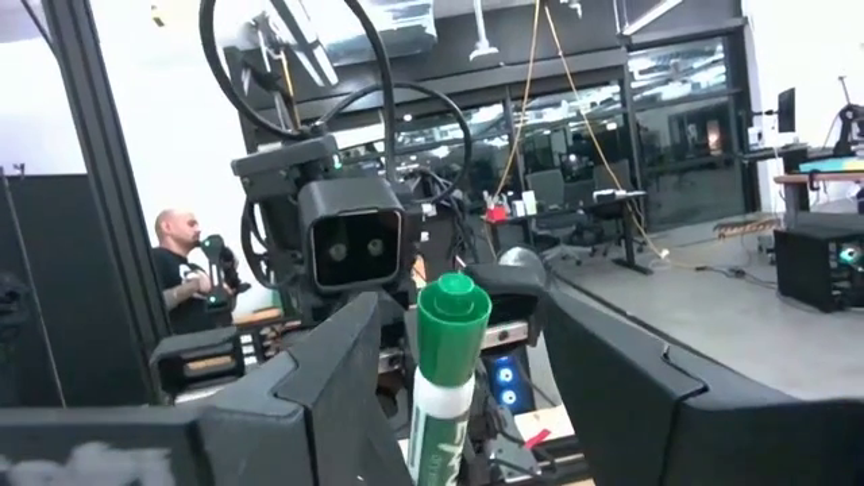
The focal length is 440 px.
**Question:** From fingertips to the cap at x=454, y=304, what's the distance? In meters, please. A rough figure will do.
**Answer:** 0.01m

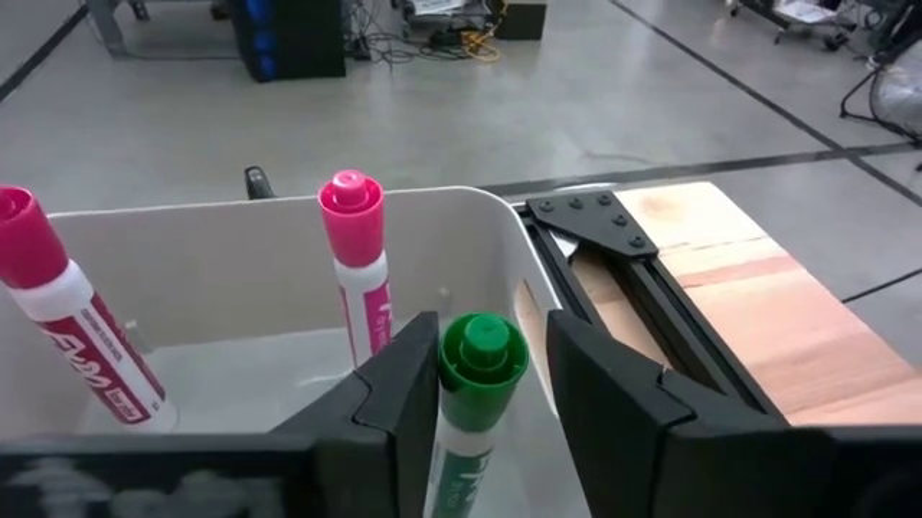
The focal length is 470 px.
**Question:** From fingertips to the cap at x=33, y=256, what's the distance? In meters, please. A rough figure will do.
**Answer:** 0.13m

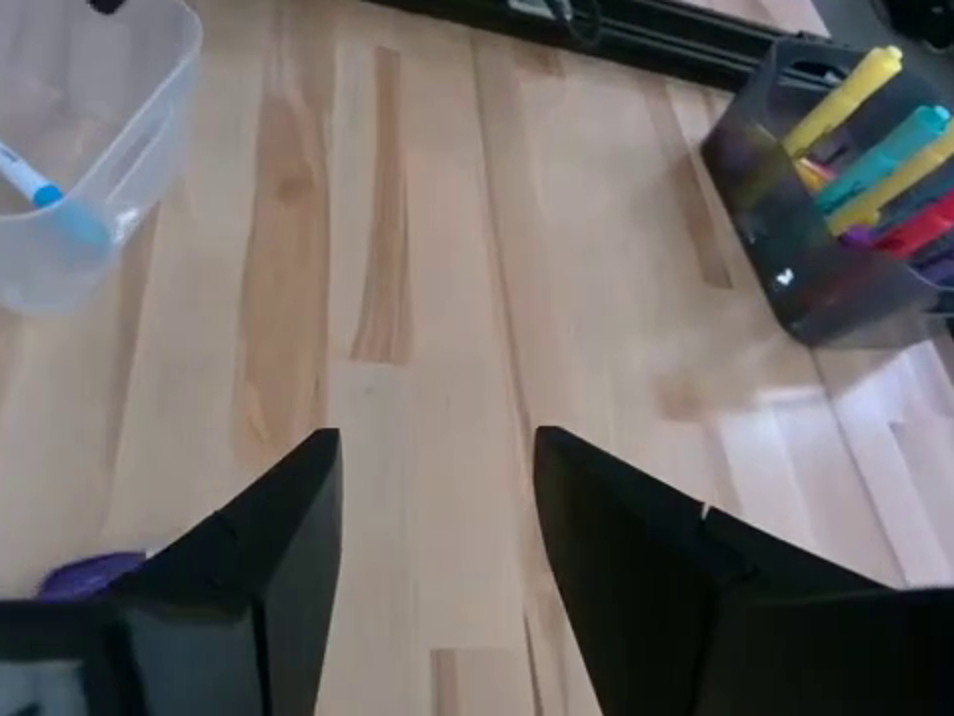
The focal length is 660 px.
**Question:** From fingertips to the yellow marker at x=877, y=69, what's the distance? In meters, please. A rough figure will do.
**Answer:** 0.41m

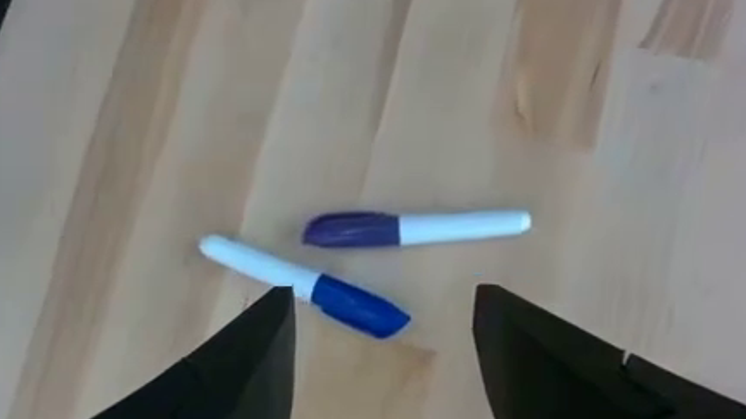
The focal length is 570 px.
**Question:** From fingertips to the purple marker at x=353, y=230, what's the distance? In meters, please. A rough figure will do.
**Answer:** 0.11m

